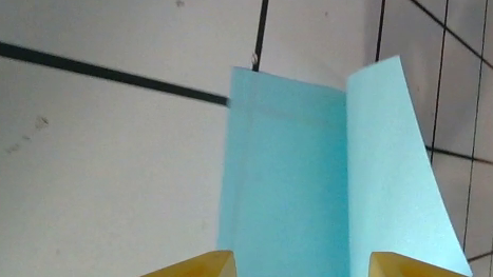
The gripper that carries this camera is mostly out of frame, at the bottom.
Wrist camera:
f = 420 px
(1) How far are the tips of the gripper jaws from the paper at (287, 192), in millimetres? No need to be exact. Don't use digits.
Solution: one hundred seven millimetres
